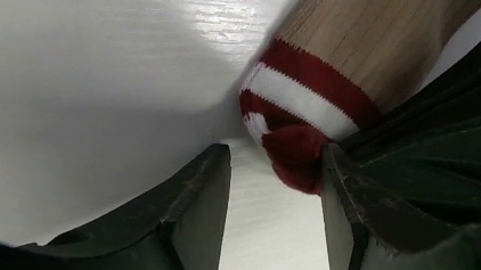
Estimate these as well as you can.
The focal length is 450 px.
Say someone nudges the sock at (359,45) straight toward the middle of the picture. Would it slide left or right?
Left.
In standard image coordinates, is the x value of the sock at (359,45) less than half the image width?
No.
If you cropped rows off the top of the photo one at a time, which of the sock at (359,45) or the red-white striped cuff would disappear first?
The sock.
